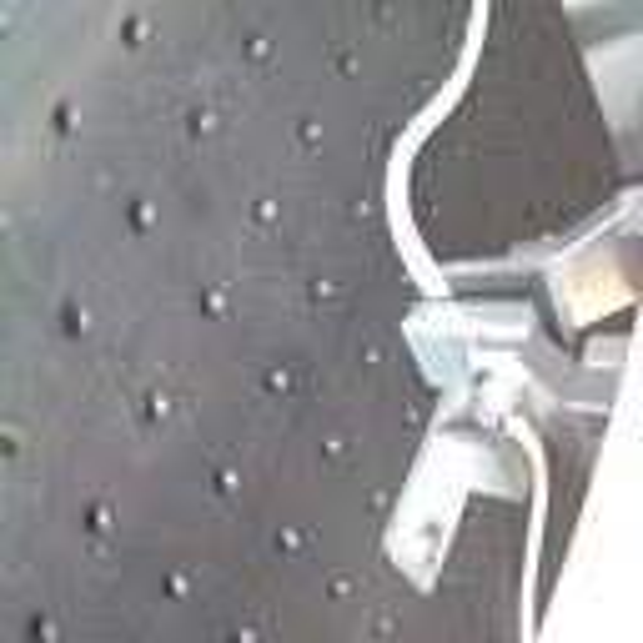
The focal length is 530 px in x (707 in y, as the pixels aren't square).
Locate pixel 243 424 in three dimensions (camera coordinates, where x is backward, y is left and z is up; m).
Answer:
(-0.141, 0.020, -0.020)

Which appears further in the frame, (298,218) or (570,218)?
(570,218)

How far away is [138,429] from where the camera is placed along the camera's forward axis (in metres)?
0.124

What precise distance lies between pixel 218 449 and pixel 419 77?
0.124 m

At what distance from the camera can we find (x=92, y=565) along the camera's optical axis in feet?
0.379

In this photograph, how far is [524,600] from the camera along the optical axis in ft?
0.744

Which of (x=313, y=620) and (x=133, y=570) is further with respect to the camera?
(x=313, y=620)

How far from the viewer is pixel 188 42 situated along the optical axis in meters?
0.131

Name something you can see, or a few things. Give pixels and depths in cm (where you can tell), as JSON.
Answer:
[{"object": "cable", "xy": [399, 188]}, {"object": "fixture", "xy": [449, 494], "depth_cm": 18.8}]

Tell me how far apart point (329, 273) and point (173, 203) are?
0.166ft

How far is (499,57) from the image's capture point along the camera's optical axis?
0.219 meters

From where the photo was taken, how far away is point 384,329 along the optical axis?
17.2cm

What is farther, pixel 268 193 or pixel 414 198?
pixel 414 198

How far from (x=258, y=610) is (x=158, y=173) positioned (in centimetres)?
9.3

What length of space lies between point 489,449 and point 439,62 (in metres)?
0.109

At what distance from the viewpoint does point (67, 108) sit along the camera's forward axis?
113mm

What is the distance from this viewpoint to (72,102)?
4.46 inches

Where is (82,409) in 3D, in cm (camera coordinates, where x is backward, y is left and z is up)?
(-11.5, 5.4, -1.4)
